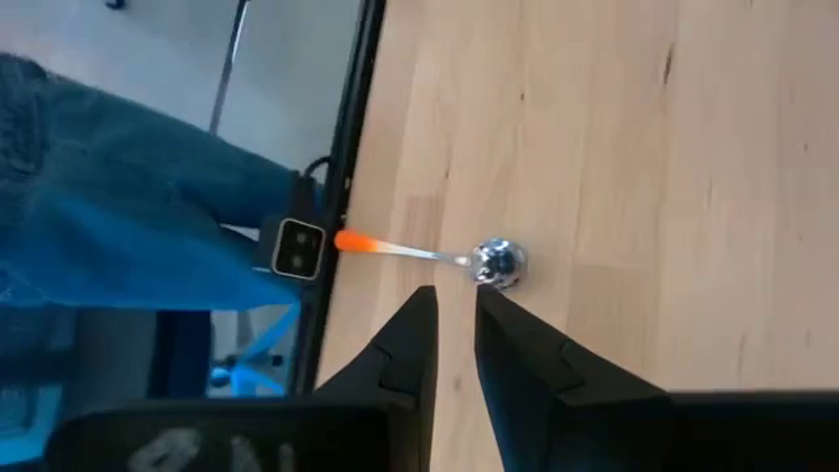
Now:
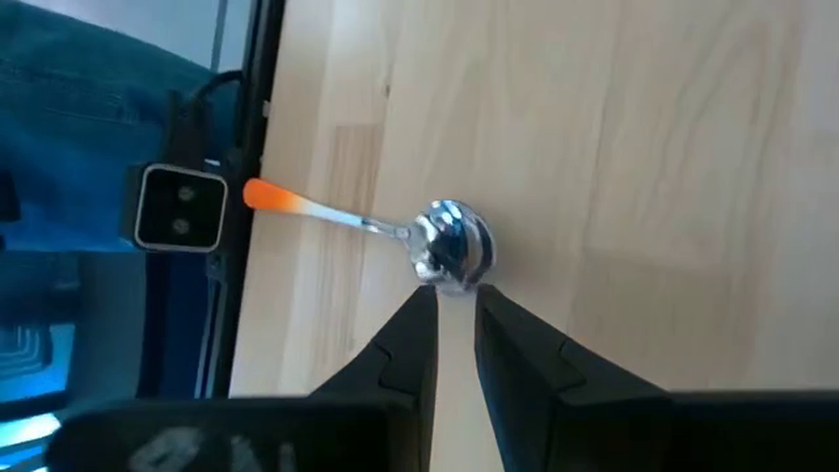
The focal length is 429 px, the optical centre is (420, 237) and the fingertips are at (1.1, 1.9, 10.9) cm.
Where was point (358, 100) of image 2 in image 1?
[426, 179]
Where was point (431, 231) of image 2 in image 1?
[484, 258]
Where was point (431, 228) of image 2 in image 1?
[484, 256]
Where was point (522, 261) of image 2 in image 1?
[539, 274]
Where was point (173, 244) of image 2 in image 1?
[292, 273]
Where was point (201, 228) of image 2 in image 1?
[308, 263]
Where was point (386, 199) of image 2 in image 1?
[449, 241]
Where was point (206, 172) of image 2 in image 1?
[313, 224]
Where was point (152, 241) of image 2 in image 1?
[282, 271]
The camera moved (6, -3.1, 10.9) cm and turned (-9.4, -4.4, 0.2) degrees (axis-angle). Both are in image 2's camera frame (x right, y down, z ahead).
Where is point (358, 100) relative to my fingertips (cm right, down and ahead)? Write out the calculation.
Same point in image 1: (426, 179)
Lens distortion: small
Corrected for the turn = (426, 179) rotated by (9.4, 4.4, -0.2) degrees = (460, 105)
Parallax in x = 460 - 358 = 102 px
Pixels from centre = 460 - 420 = 40 px
Depth = (focal length * move right - pixels from centre * move ahead) / parallax = (429 * 6 - 40 * 10.9) / 102 = (2574 - 436) / 102 = 2138 / 102 = 21.0 cm
Right of the camera = (x - centre x) * depth / focal length = (358 - 420) * 21.0 / 429 = -3.0 cm
Down from the camera = (y - centre y) * depth / focal length = (100 - 237) * 21.0 / 429 = -6.7 cm
Offset = (right, down, depth) - fingertips = (-3.0, -6.7, 21.0) - (1.1, 1.9, 10.9) = (-4.1, -8.6, 10.1) cm
Would the fingertips close on that exact spot? no
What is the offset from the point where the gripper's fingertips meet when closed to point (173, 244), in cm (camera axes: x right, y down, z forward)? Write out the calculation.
Same point in image 1: (292, 273)
Lens distortion: small
Corrected for the turn = (292, 273) rotated by (9.4, 4.4, -0.2) degrees = (327, 203)
Parallax in x = 327 - 173 = 154 px
Pixels from centre = 327 - 420 = -93 px
Depth = (focal length * move right - pixels from centre * move ahead) / parallax = (429 * 6 - (-93) * 10.9) / 154 = (2574 - (-1013.7)) / 154 = 3587.7 / 154 = 23.3 cm
Right of the camera = (x - centre x) * depth / focal length = (173 - 420) * 23.3 / 429 = -13.4 cm
Down from the camera = (y - centre y) * depth / focal length = (244 - 237) * 23.3 / 429 = 0.4 cm
Offset = (right, down, depth) - fingertips = (-13.4, 0.4, 23.3) - (1.1, 1.9, 10.9) = (-14.5, -1.5, 12.4) cm
Would the fingertips close on that exact spot? no
